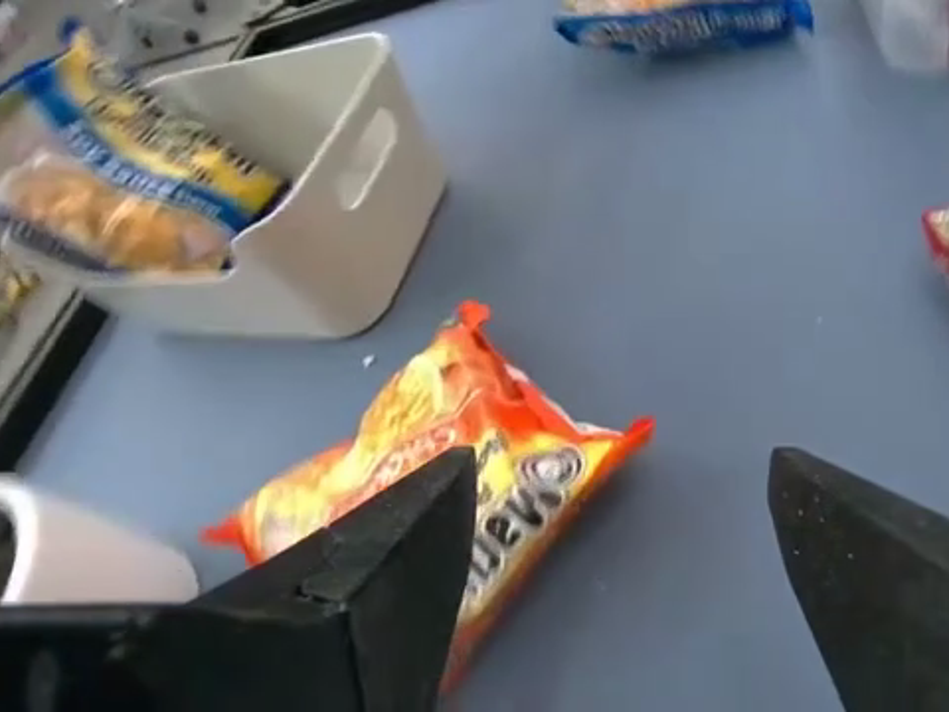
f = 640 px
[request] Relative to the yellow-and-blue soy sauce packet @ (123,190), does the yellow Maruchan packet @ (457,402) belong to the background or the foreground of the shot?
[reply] The foreground.
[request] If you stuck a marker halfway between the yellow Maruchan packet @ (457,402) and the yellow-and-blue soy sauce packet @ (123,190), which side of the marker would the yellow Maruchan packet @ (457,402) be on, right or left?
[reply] Right.
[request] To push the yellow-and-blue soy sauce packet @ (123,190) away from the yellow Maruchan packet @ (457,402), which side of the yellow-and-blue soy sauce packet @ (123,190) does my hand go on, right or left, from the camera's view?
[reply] Right.
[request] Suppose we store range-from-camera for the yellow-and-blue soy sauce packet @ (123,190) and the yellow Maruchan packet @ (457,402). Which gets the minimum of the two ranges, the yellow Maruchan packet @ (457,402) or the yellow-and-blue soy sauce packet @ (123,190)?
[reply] The yellow Maruchan packet.
